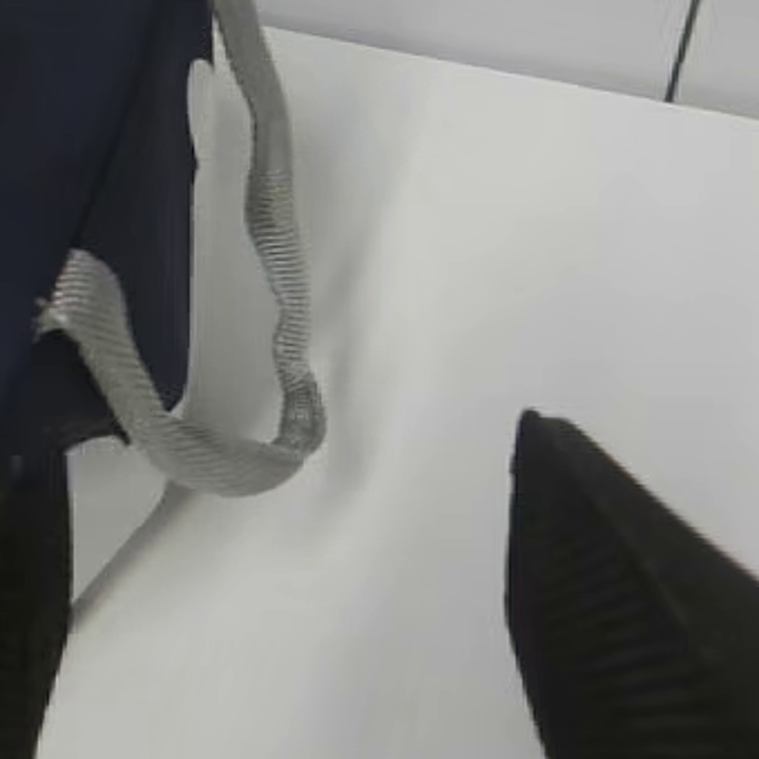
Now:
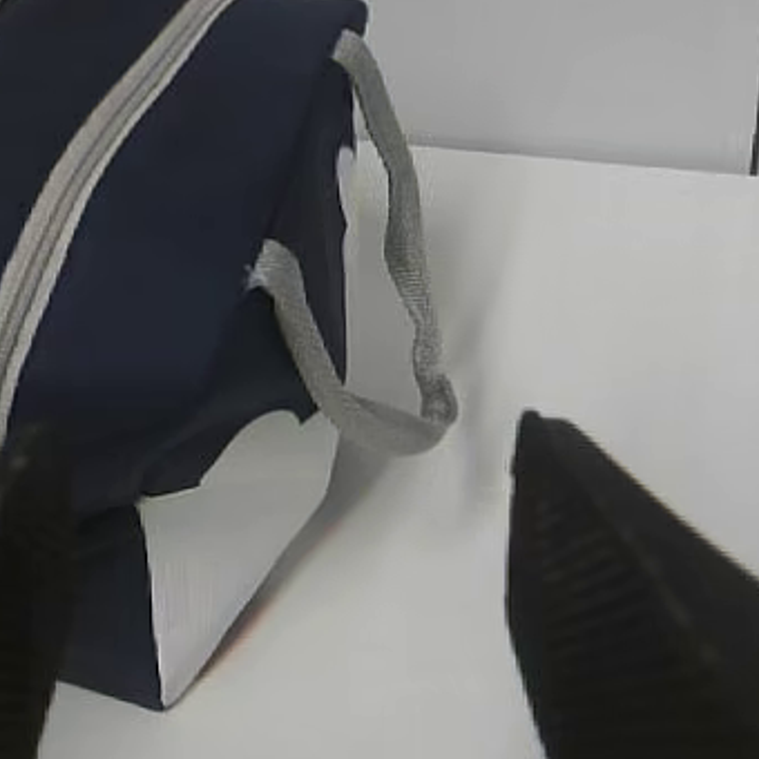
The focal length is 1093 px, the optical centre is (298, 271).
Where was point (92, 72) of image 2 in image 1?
out of view
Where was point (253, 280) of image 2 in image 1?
[49, 320]
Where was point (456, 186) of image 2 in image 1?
[331, 89]
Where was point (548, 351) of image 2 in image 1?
[431, 306]
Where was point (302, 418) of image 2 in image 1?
[128, 440]
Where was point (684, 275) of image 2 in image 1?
[589, 218]
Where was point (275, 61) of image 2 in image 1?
out of view
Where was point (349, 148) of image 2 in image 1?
[204, 61]
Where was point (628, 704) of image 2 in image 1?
on the gripper
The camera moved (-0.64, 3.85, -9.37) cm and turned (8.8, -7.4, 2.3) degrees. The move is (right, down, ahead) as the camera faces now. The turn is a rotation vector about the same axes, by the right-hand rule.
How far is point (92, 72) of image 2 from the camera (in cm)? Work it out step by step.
Same point in image 1: out of view, so can't triangulate
Depth by eye ≈ 35.6 cm
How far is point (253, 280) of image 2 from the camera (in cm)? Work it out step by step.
Same point in image 1: (49, 320)
Lens distortion: small
Without the rotation = (49, 320) rotated by (-8.8, 7.4, -2.3) degrees = (196, 495)
Parallax in y = 495 - 280 = 215 px
Pixels from centre = 495 - 271 = 224 px
Depth = (focal length * move down - pixels from centre * move ahead) / parallax = (1093 * 3.85 - 224 * (-9.37)) / 215 = (4208.05 - (-2098.88)) / 215 = 6306.93 / 215 = 29.3 cm
